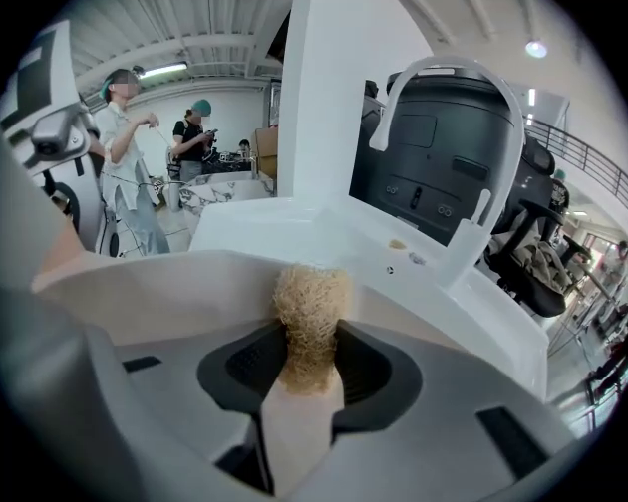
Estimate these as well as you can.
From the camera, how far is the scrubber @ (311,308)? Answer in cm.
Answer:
9.0 cm
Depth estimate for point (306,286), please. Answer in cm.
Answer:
9.5 cm
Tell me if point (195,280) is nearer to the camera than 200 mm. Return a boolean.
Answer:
true
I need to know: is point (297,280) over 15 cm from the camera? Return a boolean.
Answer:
false
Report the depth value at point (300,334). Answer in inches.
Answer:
3.5 in
